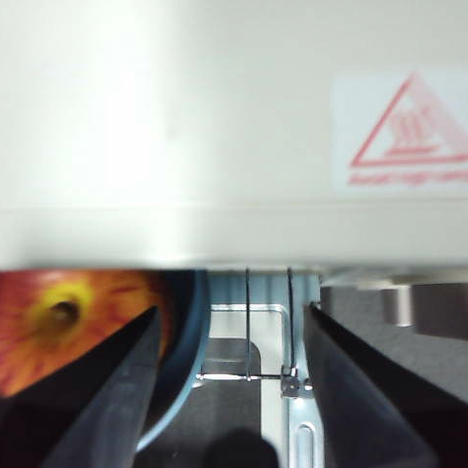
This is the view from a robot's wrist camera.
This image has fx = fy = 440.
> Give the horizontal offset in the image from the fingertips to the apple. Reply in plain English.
With respect to the gripper tips, the lateral displacement of the apple is 67 millimetres to the left.
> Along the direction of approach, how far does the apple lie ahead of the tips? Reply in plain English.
To be level with the apple, the gripper must still advance 13 millimetres.
